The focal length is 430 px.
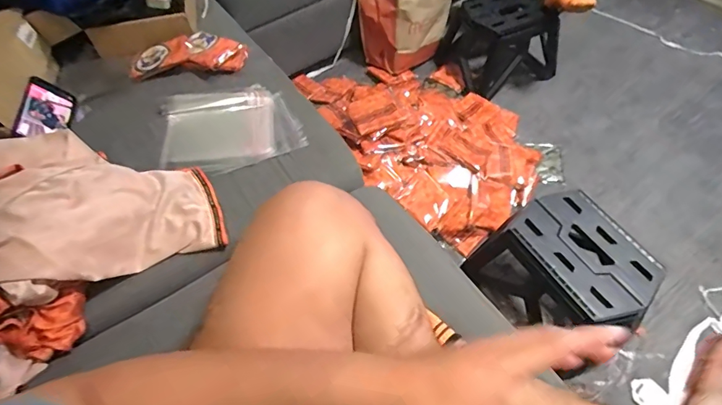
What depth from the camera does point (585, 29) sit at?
1.639m

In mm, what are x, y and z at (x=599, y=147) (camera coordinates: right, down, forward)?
(730, -169, 1313)

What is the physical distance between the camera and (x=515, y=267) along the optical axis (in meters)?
1.093

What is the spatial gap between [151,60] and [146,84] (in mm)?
61

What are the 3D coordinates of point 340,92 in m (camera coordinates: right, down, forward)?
(-0.065, -0.352, 1.379)

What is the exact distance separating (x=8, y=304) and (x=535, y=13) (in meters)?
1.414

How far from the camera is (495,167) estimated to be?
1163mm

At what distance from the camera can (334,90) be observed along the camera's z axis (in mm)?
1396

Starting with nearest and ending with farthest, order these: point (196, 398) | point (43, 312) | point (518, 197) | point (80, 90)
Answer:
point (196, 398) → point (43, 312) → point (80, 90) → point (518, 197)

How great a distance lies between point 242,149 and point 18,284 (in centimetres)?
37.6

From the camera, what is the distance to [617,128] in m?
1.361

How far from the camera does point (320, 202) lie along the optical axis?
446 mm

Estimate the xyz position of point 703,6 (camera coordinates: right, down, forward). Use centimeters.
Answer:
(135.4, -77.5, 169.6)

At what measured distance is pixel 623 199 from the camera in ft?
3.881

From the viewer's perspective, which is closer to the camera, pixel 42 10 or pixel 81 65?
pixel 42 10

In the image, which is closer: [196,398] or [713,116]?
[196,398]

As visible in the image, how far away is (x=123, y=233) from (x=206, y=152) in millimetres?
223

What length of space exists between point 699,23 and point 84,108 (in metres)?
2.045

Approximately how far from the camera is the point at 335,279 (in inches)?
17.55

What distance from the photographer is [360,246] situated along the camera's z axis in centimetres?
46.2

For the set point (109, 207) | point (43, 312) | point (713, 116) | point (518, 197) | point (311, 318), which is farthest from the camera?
point (713, 116)

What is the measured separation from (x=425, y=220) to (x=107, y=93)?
2.468ft
